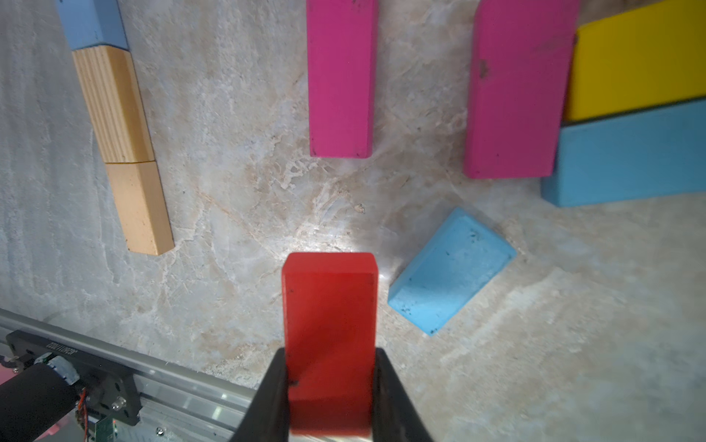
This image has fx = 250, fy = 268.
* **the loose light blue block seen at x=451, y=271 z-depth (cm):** 12
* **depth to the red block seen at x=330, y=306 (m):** 0.07
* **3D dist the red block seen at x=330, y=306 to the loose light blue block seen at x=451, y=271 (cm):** 7
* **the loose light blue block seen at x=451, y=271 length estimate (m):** 0.06
